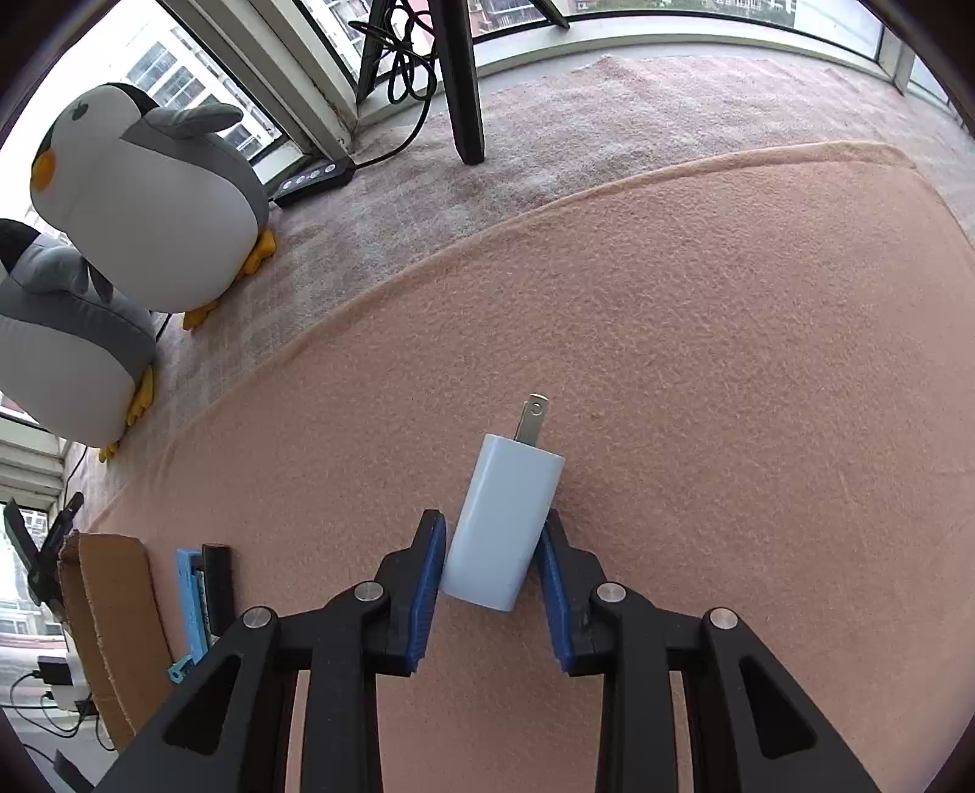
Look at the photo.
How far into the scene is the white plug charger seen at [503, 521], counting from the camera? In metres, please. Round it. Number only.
0.10

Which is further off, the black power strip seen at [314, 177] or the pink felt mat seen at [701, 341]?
black power strip

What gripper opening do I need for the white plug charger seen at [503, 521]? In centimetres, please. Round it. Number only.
2

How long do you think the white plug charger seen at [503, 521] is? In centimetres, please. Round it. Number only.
6

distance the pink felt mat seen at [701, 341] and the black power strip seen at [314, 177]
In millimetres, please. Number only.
261

